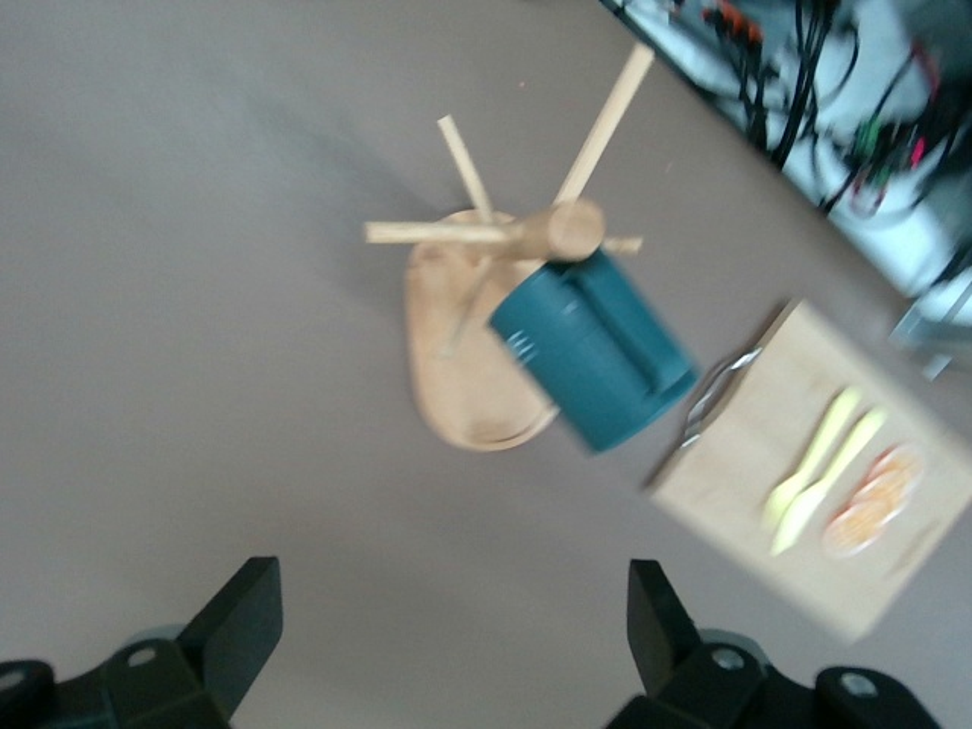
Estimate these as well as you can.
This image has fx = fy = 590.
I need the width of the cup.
about 9.4 centimetres
